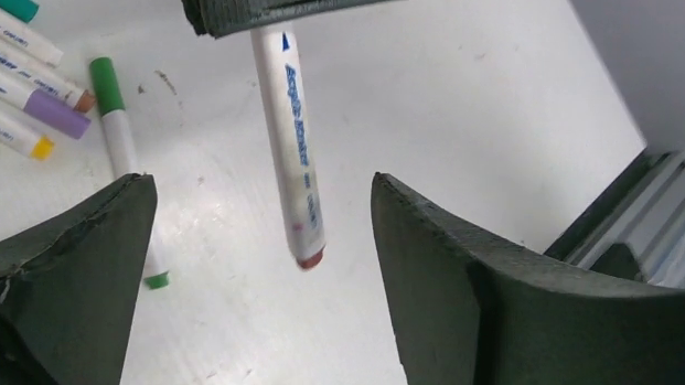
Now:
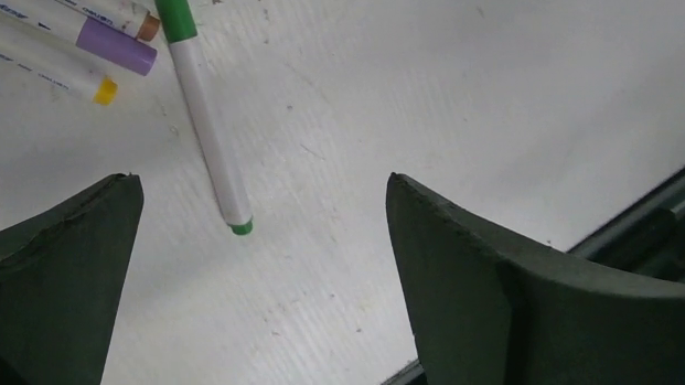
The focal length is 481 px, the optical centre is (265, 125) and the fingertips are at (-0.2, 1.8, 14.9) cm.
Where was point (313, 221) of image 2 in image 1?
[226, 286]
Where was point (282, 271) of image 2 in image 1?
[197, 339]
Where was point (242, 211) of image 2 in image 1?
[159, 262]
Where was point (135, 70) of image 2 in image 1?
[70, 134]
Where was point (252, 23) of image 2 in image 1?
[169, 110]
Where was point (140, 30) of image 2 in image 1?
[79, 102]
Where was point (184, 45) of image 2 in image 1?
[114, 115]
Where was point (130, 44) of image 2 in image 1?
[69, 111]
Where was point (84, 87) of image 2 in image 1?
[26, 139]
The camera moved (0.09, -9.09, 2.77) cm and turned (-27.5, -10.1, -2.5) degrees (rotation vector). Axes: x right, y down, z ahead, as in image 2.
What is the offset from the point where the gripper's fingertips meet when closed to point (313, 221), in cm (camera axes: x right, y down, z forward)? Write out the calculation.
In image 1: (226, 286)
Lens distortion: small
Corrected for the turn = (226, 286) rotated by (27.5, 10.1, 2.5) degrees = (311, 48)
Shift in y = 48 - 221 = -173 px
Pixels from centre = 48 - 125 = -77 px
Depth = (focal length * move down - pixels from centre * move ahead) / shift = (481 * (-9.09) - (-77) * 2.77) / (-173) = (-4372.29 - (-213.29)) / (-173) = -4159 / (-173) = 24.0 cm
Right of the camera = (x - centre x) * depth / focal length = (313 - 265) * 24.0 / 481 = 2.4 cm
Down from the camera = (y - centre y) * depth / focal length = (221 - 125) * 24.0 / 481 = 4.8 cm
Offset = (right, down, depth) - fingertips = (2.4, 4.8, 24.0) - (-0.2, 1.8, 14.9) = (2.6, 3.0, 9.1) cm
Between the fingers? no
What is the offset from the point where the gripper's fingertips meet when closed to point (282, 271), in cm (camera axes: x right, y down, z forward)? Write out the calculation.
In image 1: (197, 339)
Lens distortion: small
Corrected for the turn = (197, 339) rotated by (27.5, 10.1, 2.5) degrees = (282, 93)
Shift in y = 93 - 271 = -178 px
Pixels from centre = 93 - 125 = -32 px
Depth = (focal length * move down - pixels from centre * move ahead) / shift = (481 * (-9.09) - (-32) * 2.77) / (-178) = (-4372.29 - (-88.64)) / (-178) = -4283.65 / (-178) = 24.1 cm
Right of the camera = (x - centre x) * depth / focal length = (282 - 265) * 24.1 / 481 = 0.9 cm
Down from the camera = (y - centre y) * depth / focal length = (271 - 125) * 24.1 / 481 = 7.3 cm
Offset = (right, down, depth) - fingertips = (0.9, 7.3, 24.1) - (-0.2, 1.8, 14.9) = (1.1, 5.5, 9.2) cm
Between the fingers? no
